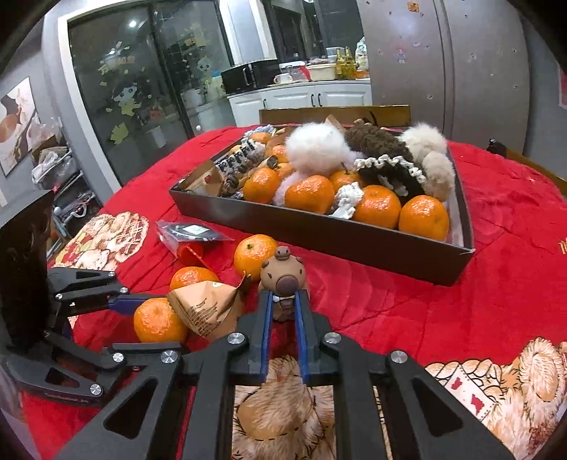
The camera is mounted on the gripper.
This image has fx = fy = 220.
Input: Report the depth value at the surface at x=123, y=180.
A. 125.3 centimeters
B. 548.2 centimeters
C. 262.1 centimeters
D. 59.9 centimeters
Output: A
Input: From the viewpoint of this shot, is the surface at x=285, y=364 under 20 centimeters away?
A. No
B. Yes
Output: B
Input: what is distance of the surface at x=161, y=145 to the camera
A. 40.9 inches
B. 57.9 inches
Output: B
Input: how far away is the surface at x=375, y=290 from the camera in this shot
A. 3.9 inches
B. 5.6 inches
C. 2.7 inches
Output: B
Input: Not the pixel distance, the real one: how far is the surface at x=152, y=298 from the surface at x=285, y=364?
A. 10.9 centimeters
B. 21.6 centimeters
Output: A
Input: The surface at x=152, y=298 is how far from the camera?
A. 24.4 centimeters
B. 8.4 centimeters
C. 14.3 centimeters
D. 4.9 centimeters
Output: C
